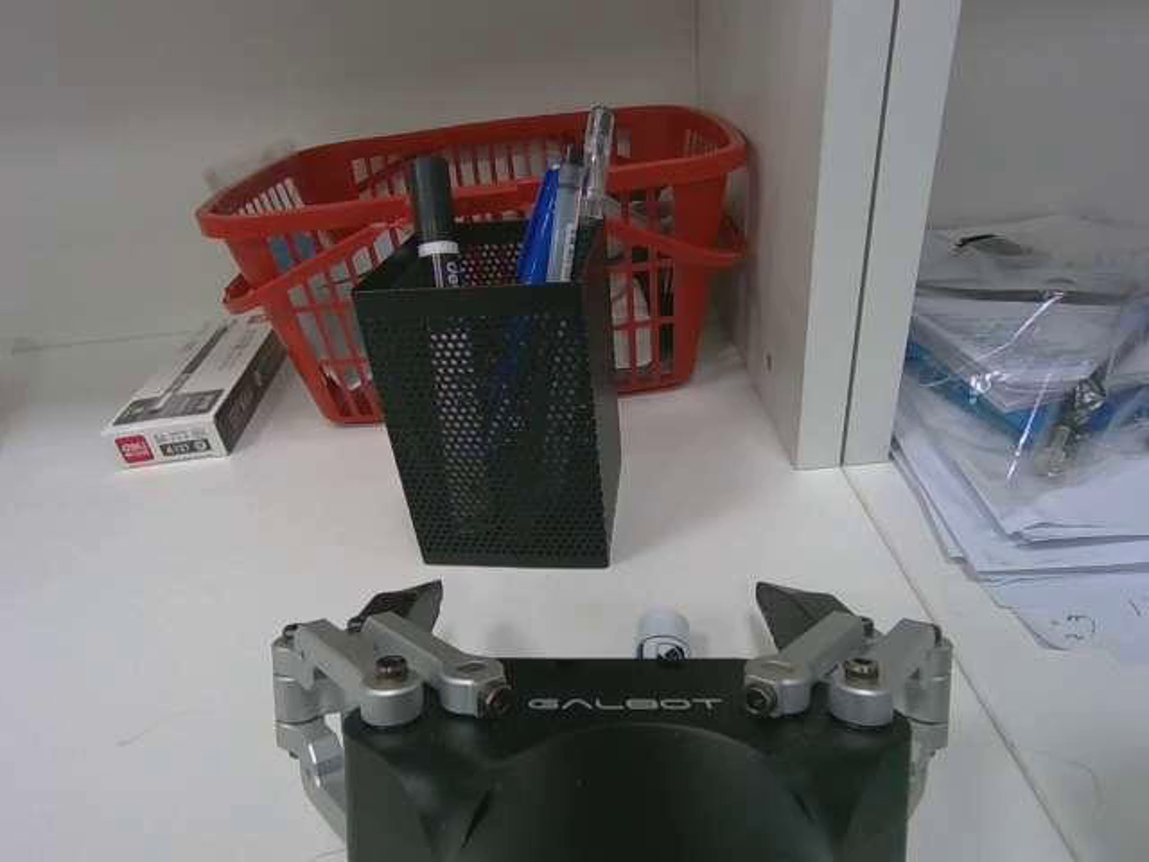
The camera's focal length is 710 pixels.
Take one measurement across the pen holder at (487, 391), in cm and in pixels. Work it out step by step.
True size ~ 12.9 cm
Opposite edges: (476, 223), (500, 565)
Size in the image = sqrt((500 - 476)**2 + (565 - 223)**2) = 343 px
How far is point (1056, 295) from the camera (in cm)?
26.2
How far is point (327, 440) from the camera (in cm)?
35.8
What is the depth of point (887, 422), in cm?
28.2
